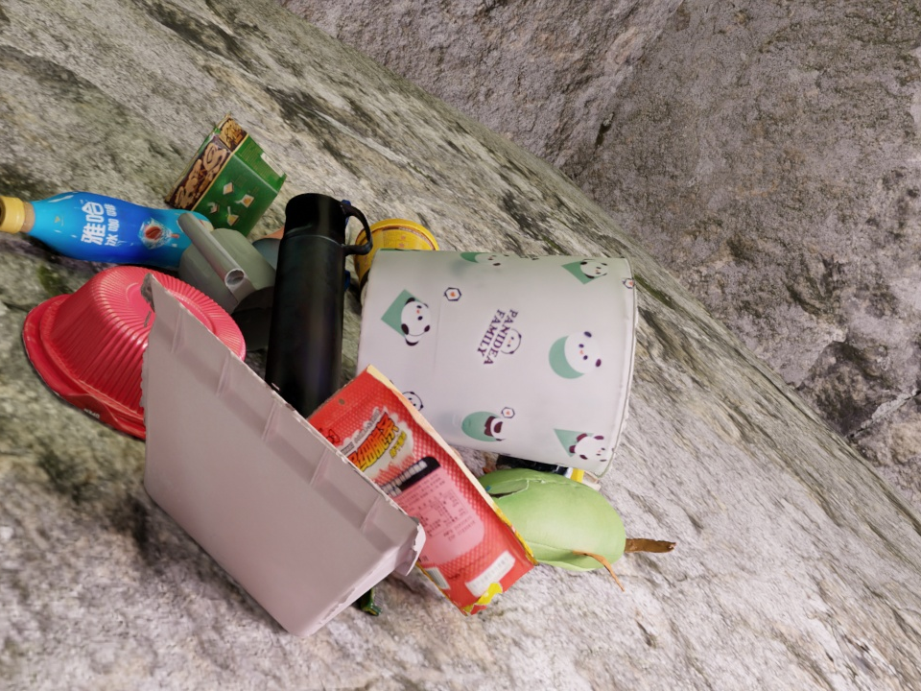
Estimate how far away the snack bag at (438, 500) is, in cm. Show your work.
Opposite edges: (346, 384), (502, 593)
True size parallel to the image plane ≈ 21.0 cm
Size in the image = √((502 − 346)² + (593 − 384)²) = 261 px
Focal length ≈ 880 px
Distance from the camera = focal length × true size ÷ size in the image = 880 × 21.0 ÷ 261 = 70.8 cm
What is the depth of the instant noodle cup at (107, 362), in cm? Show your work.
Opposite edges: (62, 398), (196, 289)
True size parallel to the image plane ≈ 14.6 cm
Size in the image = √((196 − 62)² + (398 − 289)²) = 173 px
Distance from the camera = focal length × true size ÷ size in the image = 880 × 14.6 ÷ 173 = 74.3 cm
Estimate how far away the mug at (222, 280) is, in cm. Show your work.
Opposite edges: (178, 219), (271, 318)
True size parallel to the image plane ≈ 13.5 cm
Size in the image = √((271 − 178)² + (318 − 219)²) = 136 px
Distance from the camera = focal length × true size ÷ size in the image = 880 × 13.5 ÷ 136 = 87.4 cm
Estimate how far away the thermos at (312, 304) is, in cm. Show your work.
Opposite edges: (339, 200), (302, 416)
True size parallel to the image plane ≈ 20.3 cm
Size in the image = √((339 − 302)² + (416 − 200)²) = 219 px
Distance from the camera = focal length × true size ÷ size in the image = 880 × 20.3 ÷ 219 = 81.6 cm
